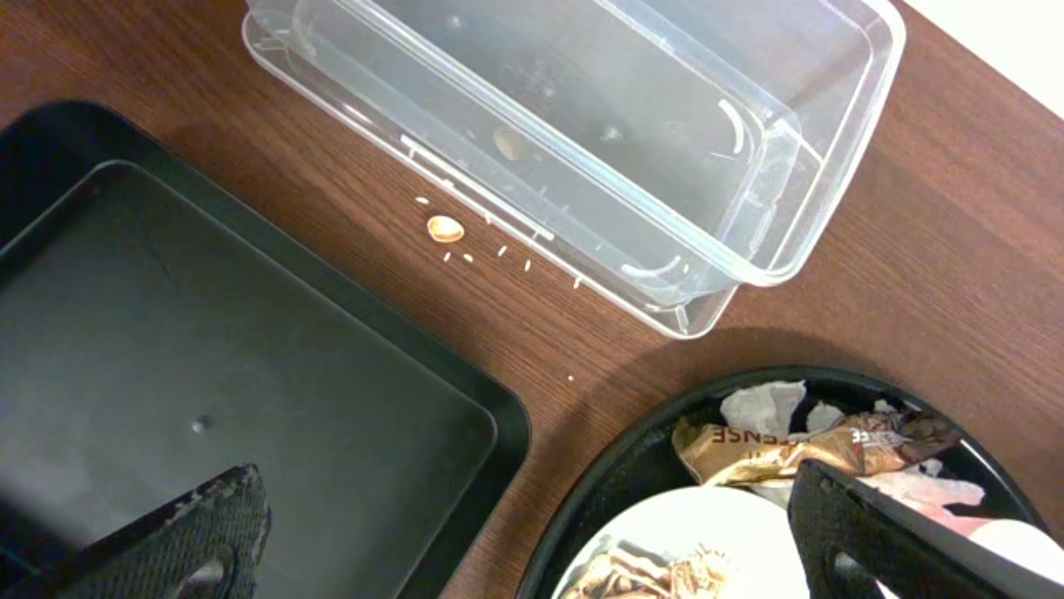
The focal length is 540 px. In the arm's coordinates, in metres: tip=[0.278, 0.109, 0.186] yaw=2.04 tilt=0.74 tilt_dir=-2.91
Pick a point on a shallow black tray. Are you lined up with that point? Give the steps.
Shallow black tray: at (637, 468)
Spot straight below the gripper: (451, 459)
Offset right in the picture ≈ 0.102 m
Offset up in the picture ≈ -0.004 m
Picture right, in the arm's axes = (cos(yaw), sin(yaw)) = (cos(2.04), sin(2.04)) = (-0.452, 0.892)
Picture up, in the arm's axes = (-sin(yaw), cos(yaw)) = (-0.892, -0.452)
Move = offset right · picture right + offset up · picture up = 0.102 · (-0.452, 0.892) + (-0.004) · (-0.892, -0.452) = (-0.043, 0.093) m
Target = tip + move = (0.278, 0.109) + (-0.043, 0.093) = (0.235, 0.202) m
Distance to move = √((-0.043)² + 0.093²) = 0.102 m
Lined up (within 0.02 m)? 0.102 ≥ 0.02, so no
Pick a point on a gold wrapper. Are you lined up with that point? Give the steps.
Gold wrapper: at (876, 443)
Spot straight below the gripper: (451, 459)
Offset right in the picture ≈ 0.220 m
Offset up in the picture ≈ 0.010 m
Picture right, in the arm's axes = (cos(yaw), sin(yaw)) = (cos(2.04), sin(2.04)) = (-0.452, 0.892)
Picture up, in the arm's axes = (-sin(yaw), cos(yaw)) = (-0.892, -0.452)
Move = offset right · picture right + offset up · picture up = 0.220 · (-0.452, 0.892) + 0.010 · (-0.892, -0.452) = (-0.108, 0.192) m
Target = tip + move = (0.278, 0.109) + (-0.108, 0.192) = (0.170, 0.301) m
Distance to move = √((-0.108)² + 0.192²) = 0.220 m
Lined up (within 0.02 m)? 0.220 ≥ 0.02, so no
